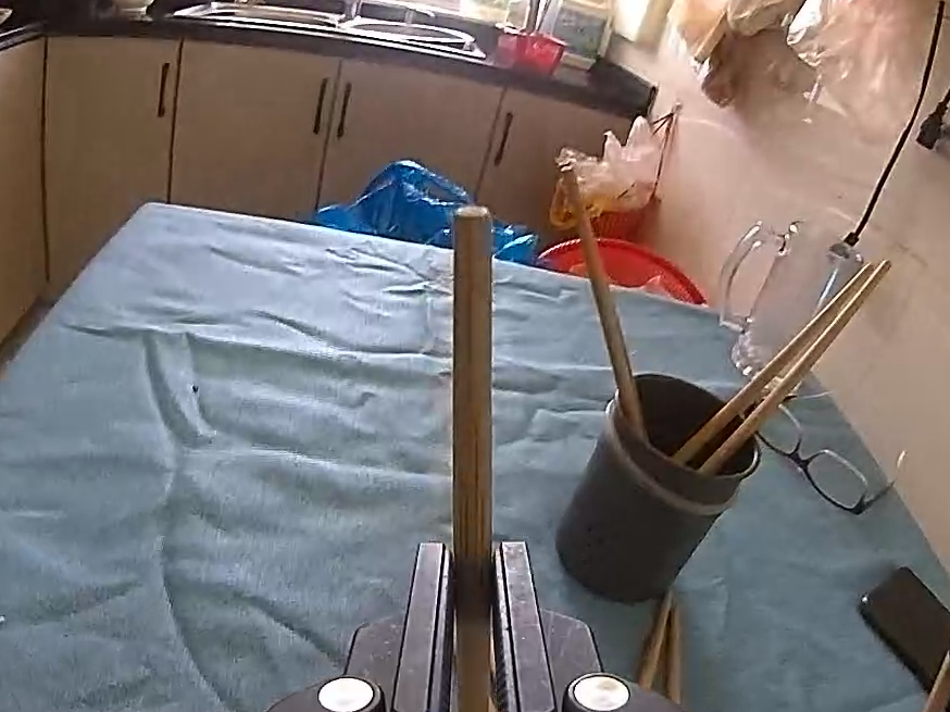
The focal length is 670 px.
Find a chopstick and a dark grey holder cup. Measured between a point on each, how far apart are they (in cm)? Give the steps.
Chopstick: pixel (946, 688), depth ≈ 17.4 cm
Dark grey holder cup: pixel (638, 516), depth ≈ 31.7 cm
Offset in the image plane ≈ 9.5 cm
Depth offset = 31.7 - 17.4 = 14.3 cm
Straight-line distance = √(offset in the image plane² + depth offset²) = √(9.5² + 14.3²) = 17.2 cm
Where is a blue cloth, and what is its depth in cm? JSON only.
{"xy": [203, 477], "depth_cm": 34.0}
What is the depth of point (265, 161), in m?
1.423
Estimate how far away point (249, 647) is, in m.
0.269
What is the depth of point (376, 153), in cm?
144.6
